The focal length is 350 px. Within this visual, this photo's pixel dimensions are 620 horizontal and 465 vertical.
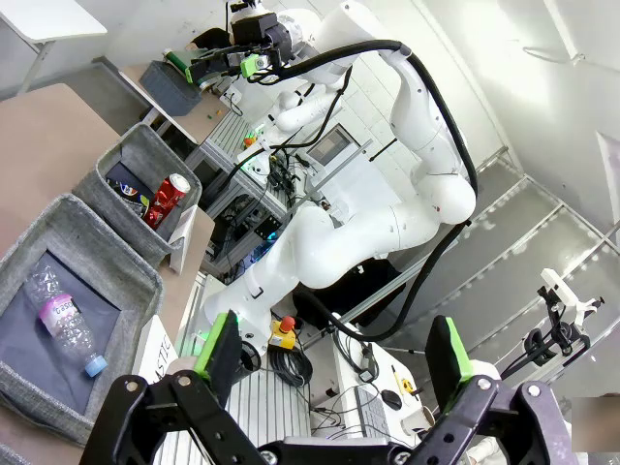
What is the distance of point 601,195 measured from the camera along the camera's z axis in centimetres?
200.3

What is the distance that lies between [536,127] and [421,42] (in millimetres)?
1240

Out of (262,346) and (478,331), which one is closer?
(262,346)

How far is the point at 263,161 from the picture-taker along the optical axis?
1852 mm

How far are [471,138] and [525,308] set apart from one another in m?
1.774

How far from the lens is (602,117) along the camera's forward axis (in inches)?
60.45

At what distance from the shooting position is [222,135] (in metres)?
1.912

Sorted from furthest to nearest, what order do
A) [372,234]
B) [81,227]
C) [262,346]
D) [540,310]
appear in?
[540,310]
[262,346]
[372,234]
[81,227]

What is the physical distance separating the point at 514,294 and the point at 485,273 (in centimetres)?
34.4

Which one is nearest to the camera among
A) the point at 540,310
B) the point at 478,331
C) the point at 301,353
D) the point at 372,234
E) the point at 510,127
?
the point at 372,234

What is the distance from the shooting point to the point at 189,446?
1.887ft

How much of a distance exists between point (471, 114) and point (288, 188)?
7.027ft

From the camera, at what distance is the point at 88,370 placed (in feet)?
1.203

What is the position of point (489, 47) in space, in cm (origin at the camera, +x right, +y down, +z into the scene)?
(139.5, -148.0, 221.1)

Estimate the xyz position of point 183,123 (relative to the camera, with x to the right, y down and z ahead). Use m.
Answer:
(-0.629, -0.564, 1.600)

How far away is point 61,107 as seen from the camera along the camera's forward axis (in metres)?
0.655

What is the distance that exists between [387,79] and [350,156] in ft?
5.038

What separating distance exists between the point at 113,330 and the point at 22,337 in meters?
0.158

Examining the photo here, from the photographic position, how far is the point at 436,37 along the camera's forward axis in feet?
8.717

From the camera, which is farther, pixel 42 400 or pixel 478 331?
pixel 478 331

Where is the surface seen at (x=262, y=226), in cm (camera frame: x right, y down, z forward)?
(-29.1, -6.8, 208.5)

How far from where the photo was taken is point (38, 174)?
0.504 meters

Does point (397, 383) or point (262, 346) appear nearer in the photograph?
point (262, 346)
